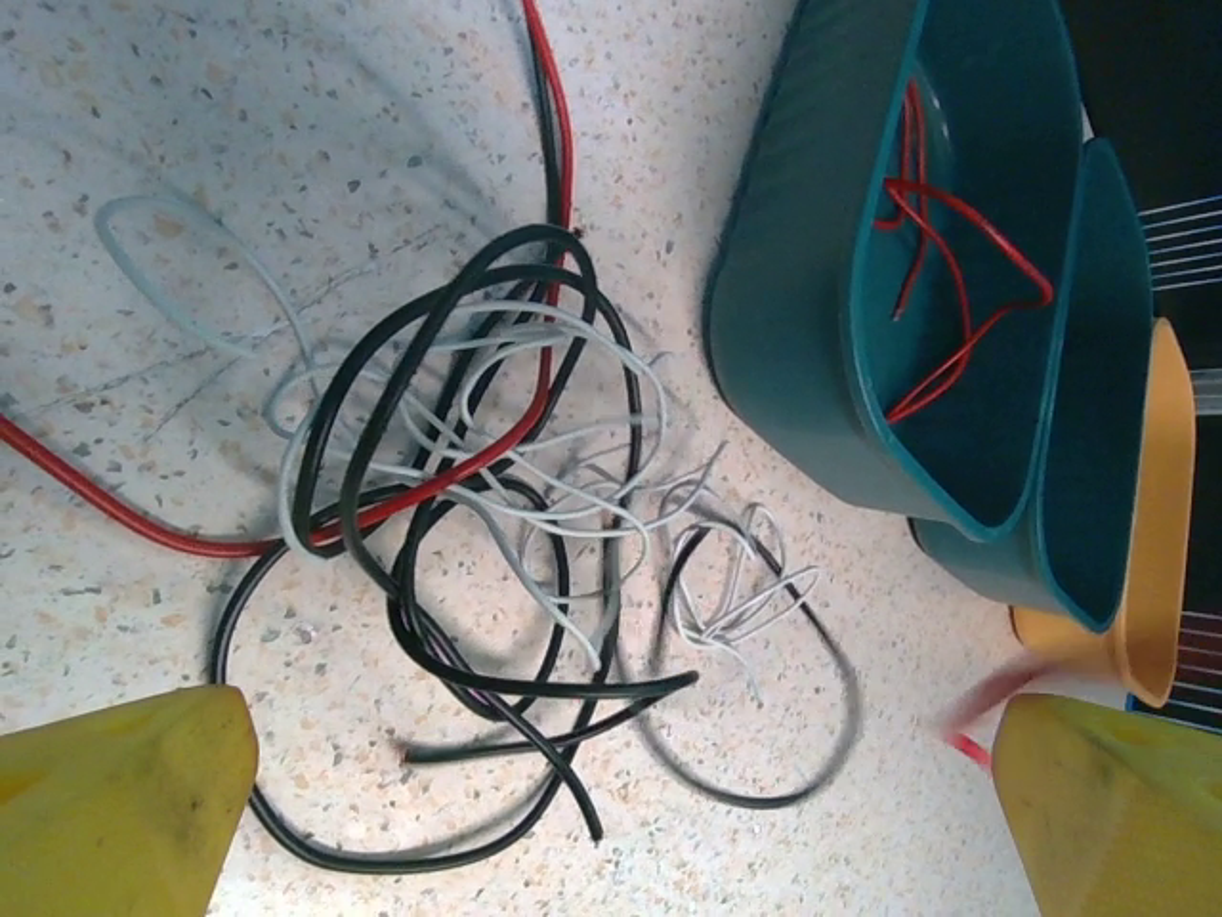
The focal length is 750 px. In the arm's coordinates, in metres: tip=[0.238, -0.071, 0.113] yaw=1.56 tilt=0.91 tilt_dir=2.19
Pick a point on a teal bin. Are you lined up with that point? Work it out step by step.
Teal bin: pixel (802, 287)
Spot straight below the gripper: (294, 613)
Offset right in the picture: about 0.128 m
Offset up in the picture: about 0.085 m
Picture right, in the arm's axes = (cos(yaw), sin(yaw)) = (cos(1.56), sin(1.56)) = (0.011, 1.000)
Picture up, in the arm's axes = (-sin(yaw), cos(yaw)) = (-1.000, 0.011)
Move = offset right * picture right + offset up * picture up = 0.128 * (0.011, 1.000) + 0.085 * (-1.000, 0.011) = (-0.084, 0.129) m
New position = tip + move = (0.238, -0.071) + (-0.084, 0.129) = (0.154, 0.058) m
Distance to move = sqrt((-0.084)^2 + 0.129^2) = 0.154 m
Lined up (within 0.02 m)? 0.154 >= 0.02, so no
